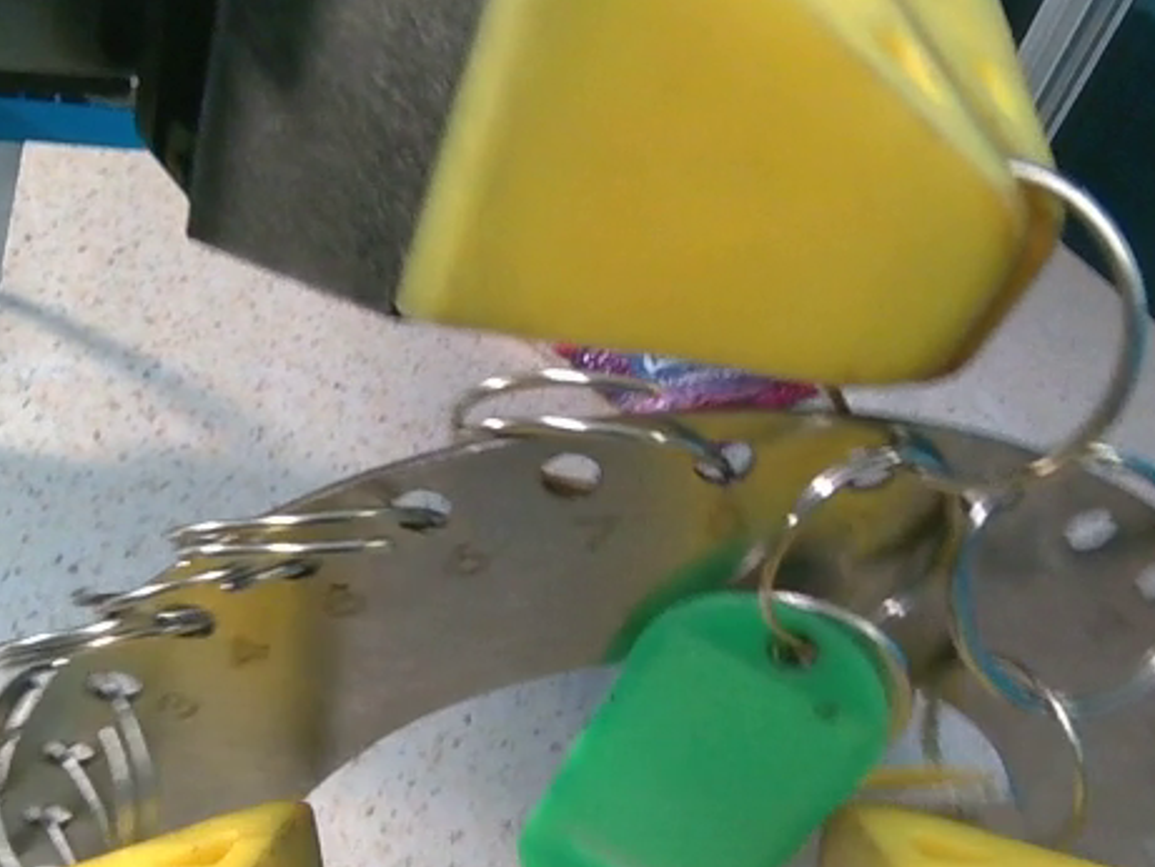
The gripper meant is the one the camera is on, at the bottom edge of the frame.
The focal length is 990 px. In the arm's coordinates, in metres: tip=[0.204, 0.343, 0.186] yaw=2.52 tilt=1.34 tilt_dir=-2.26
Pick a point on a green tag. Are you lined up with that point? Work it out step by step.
Green tag: pixel (720, 747)
Going straight down, the gripper lands at: (569, 853)
Offset right in the image ~ 0.011 m
Offset up in the image ~ 0.004 m
Image right, in the arm's axes = (cos(yaw), sin(yaw)) = (cos(2.52), sin(2.52)) = (-0.813, 0.582)
Image up, in the arm's axes = (-sin(yaw), cos(yaw)) = (-0.582, -0.813)
Move = offset right * image right + offset up * image up = 0.011 * (-0.813, 0.582) + 0.004 * (-0.582, -0.813) = (-0.011, 0.003) m
Goal = tip + move = (0.204, 0.343) + (-0.011, 0.003) = (0.193, 0.346) m
Distance to move = sqrt((-0.011)**2 + 0.003**2) = 0.011 m
Lined up (within 0.02 m)? 0.011 < 0.02, so yes
